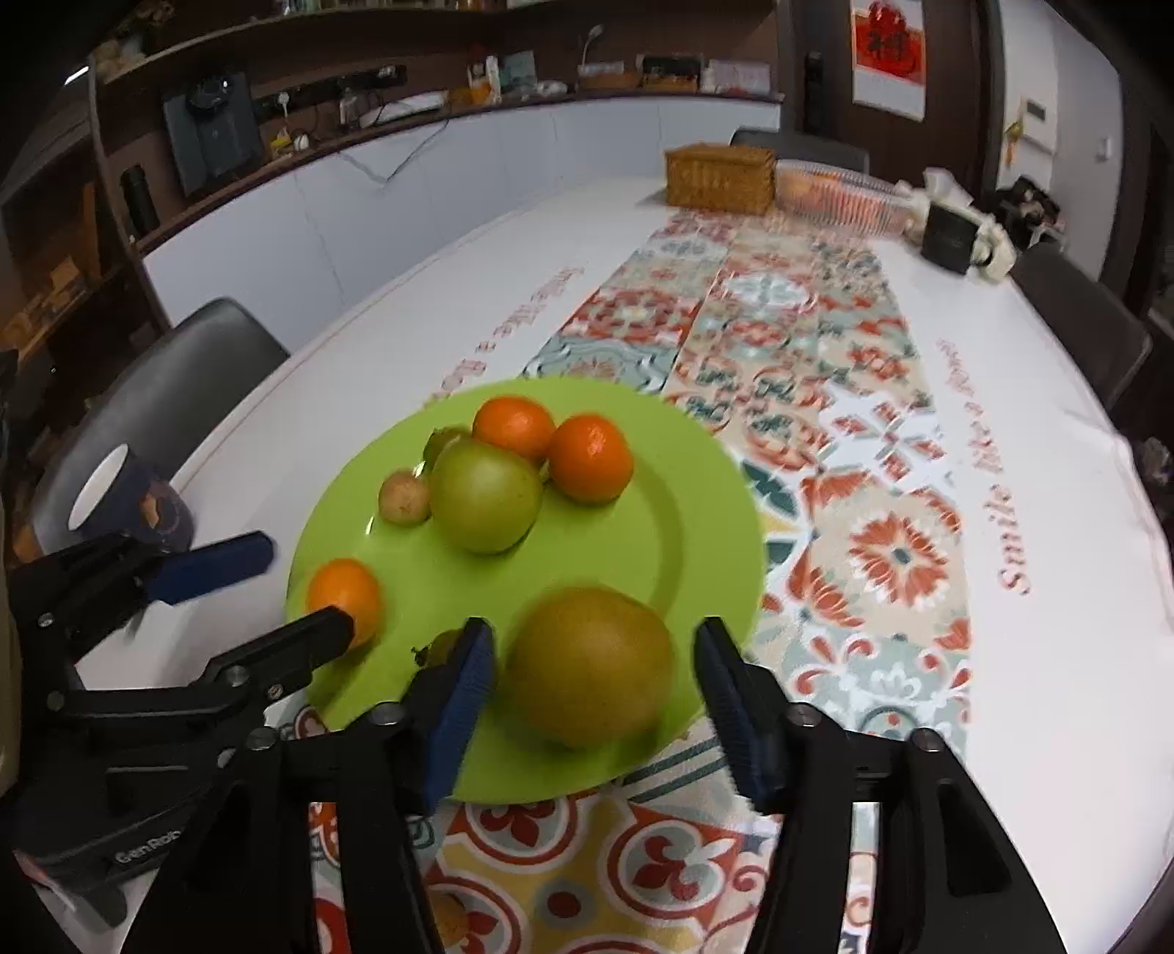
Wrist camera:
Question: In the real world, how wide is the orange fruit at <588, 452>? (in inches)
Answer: 1.5in

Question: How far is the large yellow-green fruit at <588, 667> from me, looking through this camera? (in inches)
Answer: I'd estimate 3.8in.

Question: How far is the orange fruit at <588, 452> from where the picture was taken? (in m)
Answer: Depth: 0.189m.

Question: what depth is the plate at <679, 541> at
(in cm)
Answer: Approximately 18.8cm.

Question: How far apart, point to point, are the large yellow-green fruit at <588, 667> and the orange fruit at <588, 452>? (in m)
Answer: approx 0.109m

